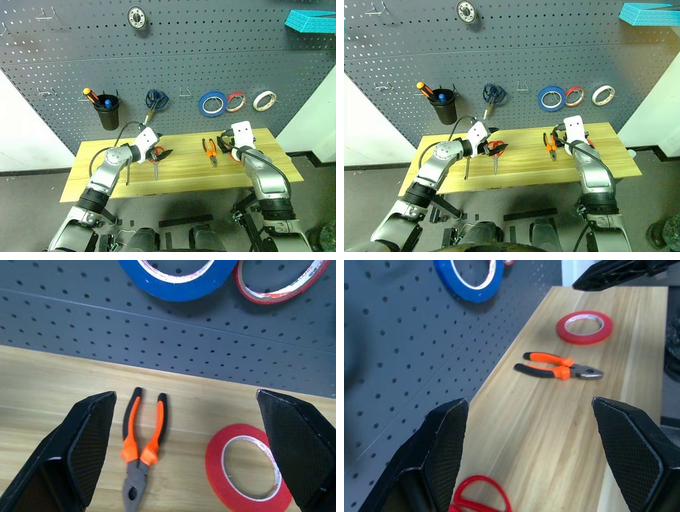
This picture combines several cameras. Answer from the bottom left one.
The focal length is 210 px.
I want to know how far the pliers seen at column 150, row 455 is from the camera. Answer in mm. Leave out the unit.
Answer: 249
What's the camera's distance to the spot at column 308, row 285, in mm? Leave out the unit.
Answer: 214
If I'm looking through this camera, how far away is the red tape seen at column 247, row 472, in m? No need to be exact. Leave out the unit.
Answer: 0.27
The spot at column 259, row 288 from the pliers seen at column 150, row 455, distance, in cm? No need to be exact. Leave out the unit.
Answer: 23
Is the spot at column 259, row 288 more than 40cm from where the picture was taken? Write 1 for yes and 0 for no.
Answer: 0
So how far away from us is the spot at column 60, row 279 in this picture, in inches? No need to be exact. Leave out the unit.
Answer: 9
